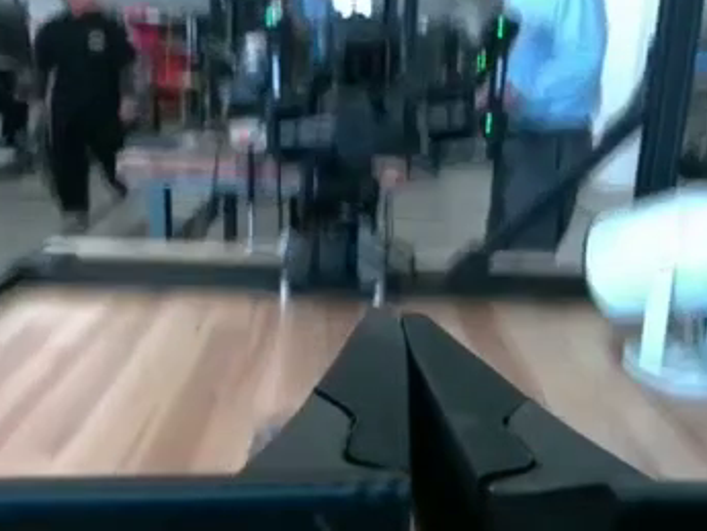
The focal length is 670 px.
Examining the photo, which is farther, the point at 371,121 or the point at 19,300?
the point at 19,300

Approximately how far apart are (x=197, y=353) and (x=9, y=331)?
0.615 feet

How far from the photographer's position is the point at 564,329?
0.658 meters

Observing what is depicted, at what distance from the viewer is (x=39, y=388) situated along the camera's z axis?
518 mm

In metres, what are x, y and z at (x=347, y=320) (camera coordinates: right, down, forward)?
(-0.006, 0.055, 0.667)

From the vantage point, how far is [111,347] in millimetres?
590

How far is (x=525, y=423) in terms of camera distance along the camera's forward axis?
0.230 feet

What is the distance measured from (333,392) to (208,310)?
0.623 metres

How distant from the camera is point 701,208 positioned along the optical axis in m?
0.535

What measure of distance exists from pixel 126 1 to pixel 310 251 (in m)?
3.407

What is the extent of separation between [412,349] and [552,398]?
0.468m

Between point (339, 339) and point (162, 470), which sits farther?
point (339, 339)

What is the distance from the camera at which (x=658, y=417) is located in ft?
1.644

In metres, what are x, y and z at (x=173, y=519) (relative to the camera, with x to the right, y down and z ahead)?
(-0.009, 0.013, 0.035)

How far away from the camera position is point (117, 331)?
625 mm

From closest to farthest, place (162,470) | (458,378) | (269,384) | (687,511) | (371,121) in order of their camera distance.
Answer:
(687,511), (458,378), (162,470), (269,384), (371,121)

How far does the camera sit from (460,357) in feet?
0.287

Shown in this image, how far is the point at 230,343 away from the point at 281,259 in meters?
0.202

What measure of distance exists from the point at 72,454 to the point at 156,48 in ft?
11.726

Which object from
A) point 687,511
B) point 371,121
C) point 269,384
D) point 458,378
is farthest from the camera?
point 371,121

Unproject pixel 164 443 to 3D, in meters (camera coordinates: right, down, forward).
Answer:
(-0.127, 0.120, 0.451)

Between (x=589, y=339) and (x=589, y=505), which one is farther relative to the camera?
(x=589, y=339)

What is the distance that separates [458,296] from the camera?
74.0 centimetres
